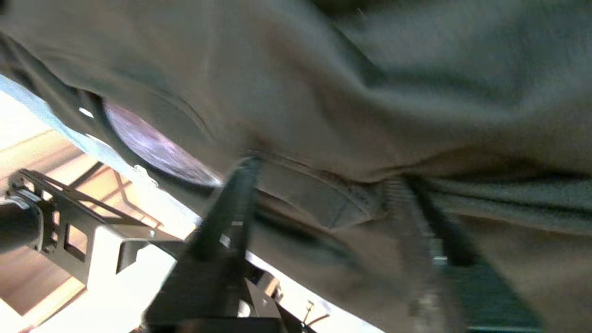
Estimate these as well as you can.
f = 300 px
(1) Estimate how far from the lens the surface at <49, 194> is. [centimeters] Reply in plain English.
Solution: It's 49.5 centimeters away.
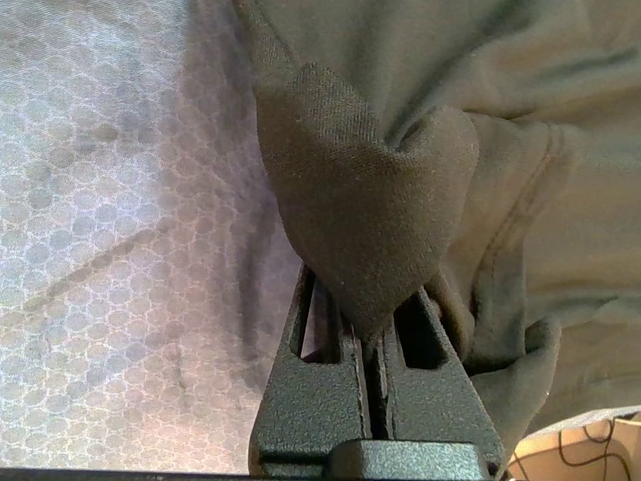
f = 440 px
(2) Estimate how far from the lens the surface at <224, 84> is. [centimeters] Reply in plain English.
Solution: It's 15.6 centimeters away.
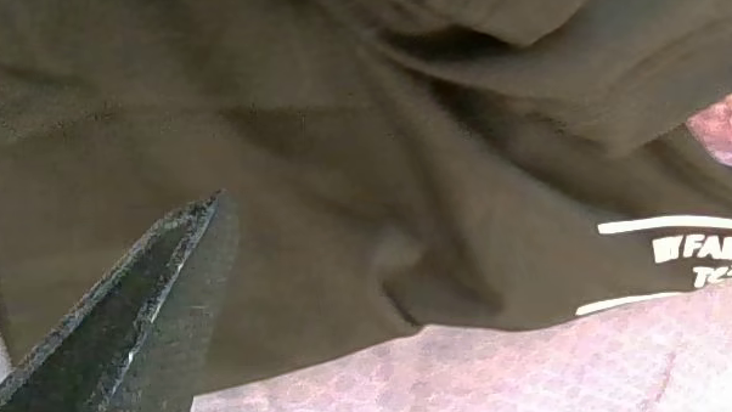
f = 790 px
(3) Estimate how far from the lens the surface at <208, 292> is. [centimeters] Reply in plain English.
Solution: It's 11.5 centimeters away.
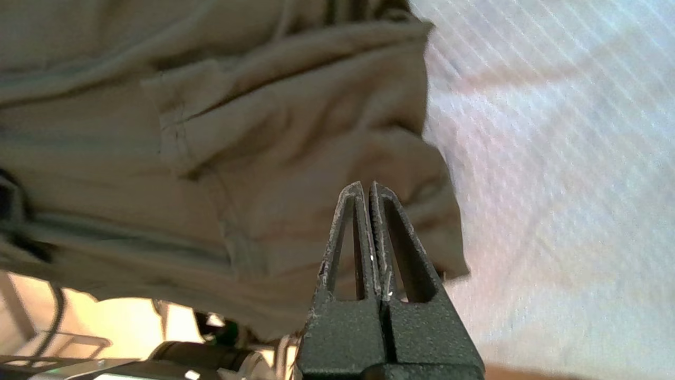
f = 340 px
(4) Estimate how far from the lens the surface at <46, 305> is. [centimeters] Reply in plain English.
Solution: It's 131.7 centimeters away.
